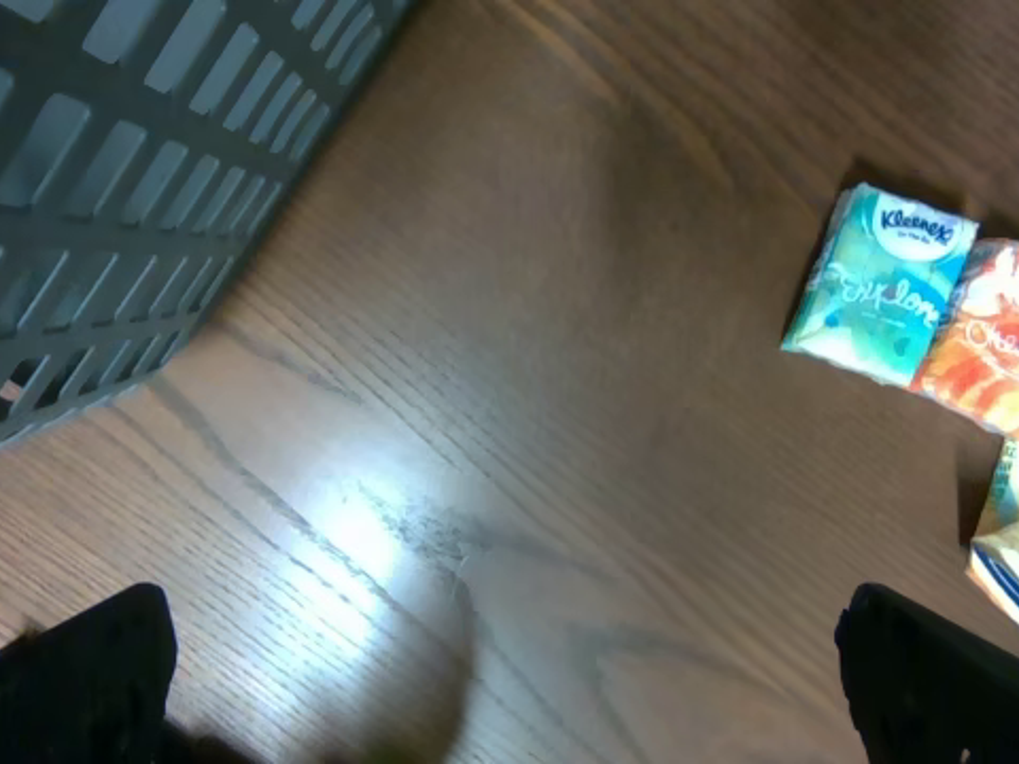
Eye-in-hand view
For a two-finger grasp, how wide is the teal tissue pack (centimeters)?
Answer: Around 5.4 centimetres, I'd say.
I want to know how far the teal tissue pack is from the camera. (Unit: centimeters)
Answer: Around 28.2 centimetres.
